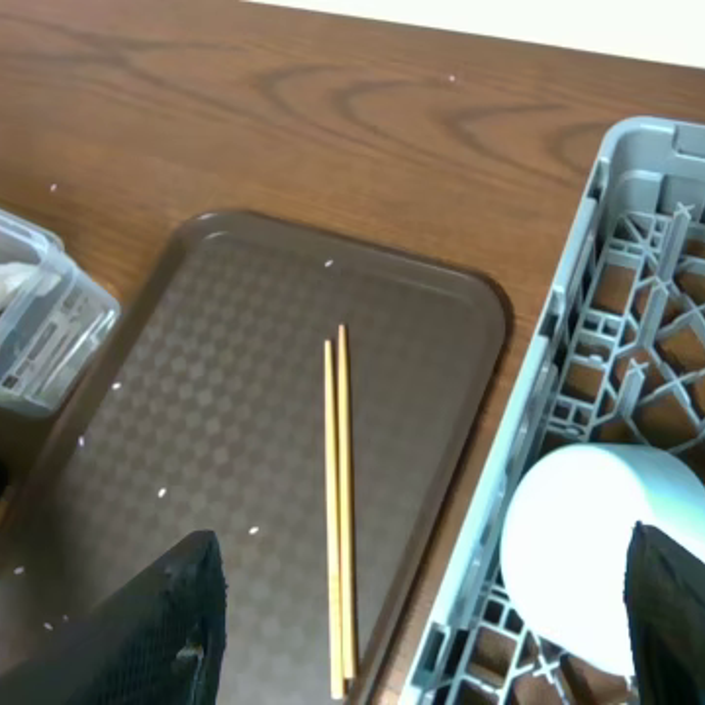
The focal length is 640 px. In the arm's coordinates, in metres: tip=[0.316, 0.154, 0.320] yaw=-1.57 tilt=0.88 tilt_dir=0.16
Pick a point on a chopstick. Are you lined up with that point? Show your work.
Chopstick: pixel (329, 388)
Where the gripper would land if it went straight down: (524, 627)
Gap right in the image: about -0.137 m
Gap up in the image: about 0.163 m
Image right, in the arm's axes = (cos(yaw), sin(yaw)) = (cos(-1.57), sin(-1.57)) = (0.001, -1.000)
Image up, in the arm's axes = (-sin(yaw), cos(yaw)) = (1.000, 0.001)
Move = gap right * image right + gap up * image up = -0.137 * (0.001, -1.000) + 0.163 * (1.000, 0.001) = (0.163, 0.137) m
Target = tip + move = (0.316, 0.154) + (0.163, 0.137) = (0.479, 0.291) m
Length of the move = sqrt(0.163^2 + 0.137^2) = 0.213 m
Lined up (within 0.02 m)? 0.213 >= 0.02, so no
